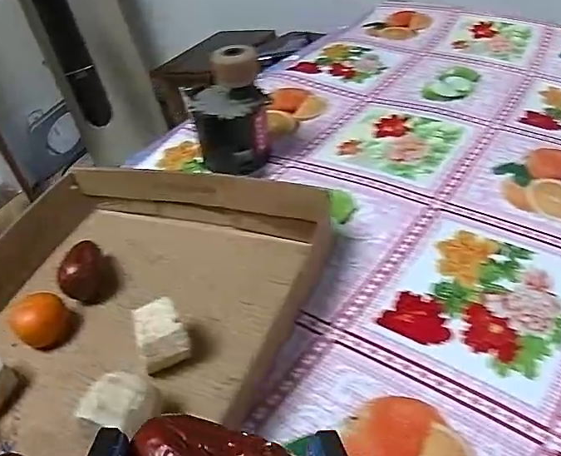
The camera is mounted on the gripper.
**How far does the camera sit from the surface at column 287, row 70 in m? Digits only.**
0.532

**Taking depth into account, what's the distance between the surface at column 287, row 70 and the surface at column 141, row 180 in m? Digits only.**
0.256

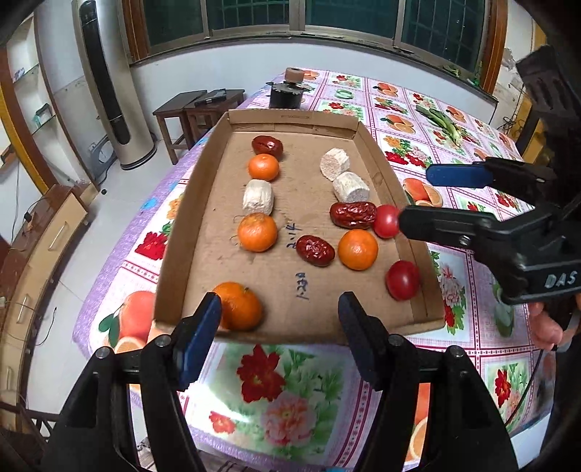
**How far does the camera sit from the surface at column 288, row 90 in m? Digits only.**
0.323

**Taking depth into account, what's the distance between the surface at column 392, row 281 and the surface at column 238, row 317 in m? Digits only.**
0.120

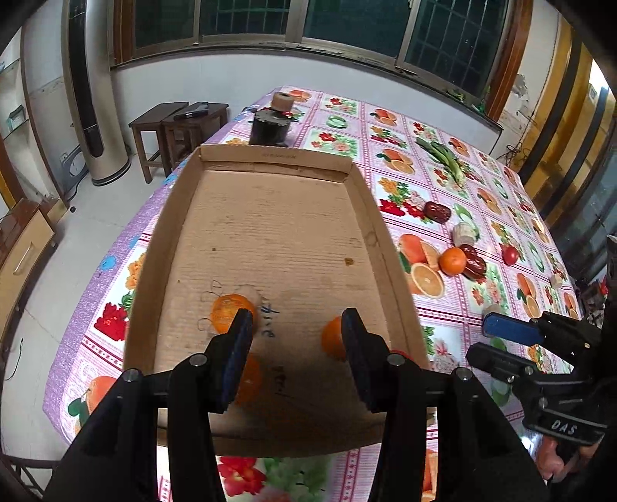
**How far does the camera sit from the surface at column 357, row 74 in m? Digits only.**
1.013

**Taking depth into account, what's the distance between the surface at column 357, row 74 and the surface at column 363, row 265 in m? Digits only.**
1.299

